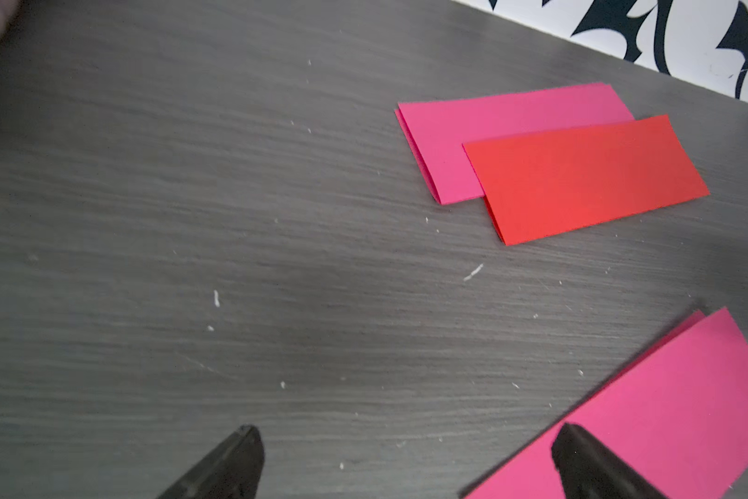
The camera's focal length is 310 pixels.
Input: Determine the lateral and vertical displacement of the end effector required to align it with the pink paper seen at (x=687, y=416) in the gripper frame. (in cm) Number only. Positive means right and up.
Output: +23.7, -13.2
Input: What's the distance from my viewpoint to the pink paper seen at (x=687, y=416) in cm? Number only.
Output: 25.9
